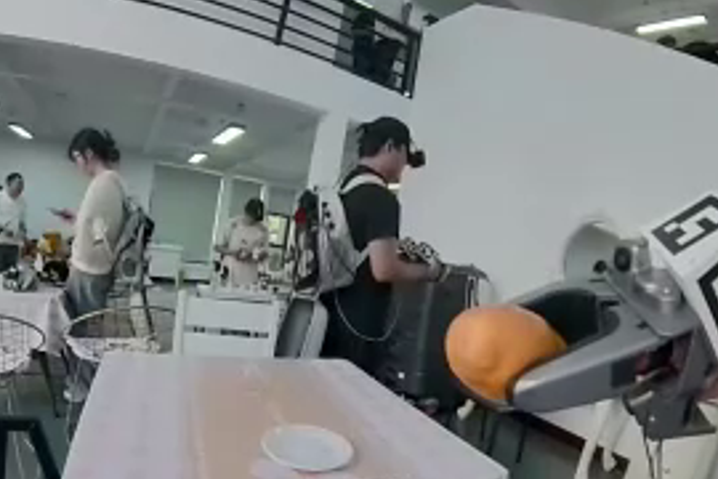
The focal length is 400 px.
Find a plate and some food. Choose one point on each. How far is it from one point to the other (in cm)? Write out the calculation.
Plate: at (309, 448), depth ≈ 65.0 cm
Food: at (495, 352), depth ≈ 23.1 cm
Offset in the image plane ≈ 29.4 cm
Depth offset = 65.0 − 23.1 = 41.9 cm
Distance = √(offset in the image plane² + depth offset²) = √(29.4² + 41.9²) = 51.2 cm
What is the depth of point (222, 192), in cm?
687.2
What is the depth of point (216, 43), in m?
2.98
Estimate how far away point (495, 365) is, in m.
0.23
